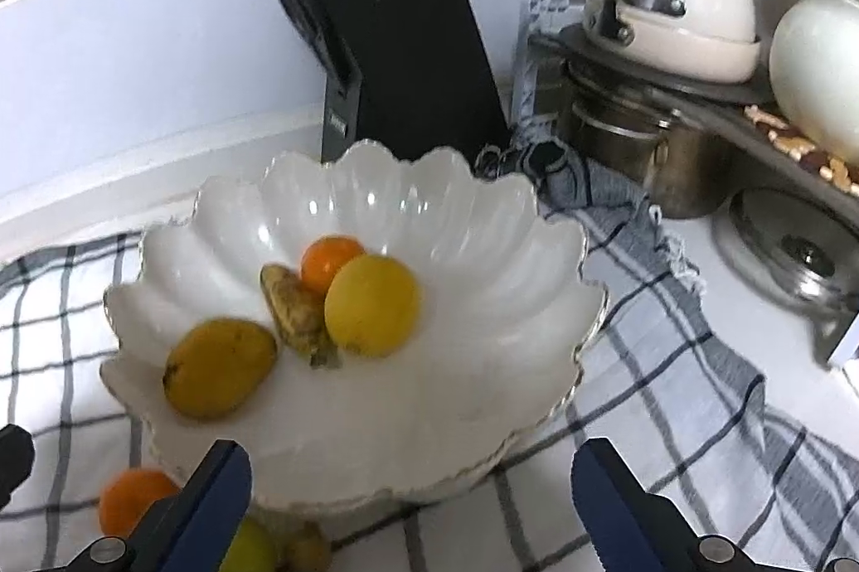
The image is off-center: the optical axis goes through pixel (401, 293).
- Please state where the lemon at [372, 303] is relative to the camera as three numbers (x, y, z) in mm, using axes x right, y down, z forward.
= (-21, -2, 283)
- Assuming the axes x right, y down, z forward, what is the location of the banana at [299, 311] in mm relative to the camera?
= (-67, 2, 302)
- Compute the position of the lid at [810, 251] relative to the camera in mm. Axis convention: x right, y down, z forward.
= (357, -50, 353)
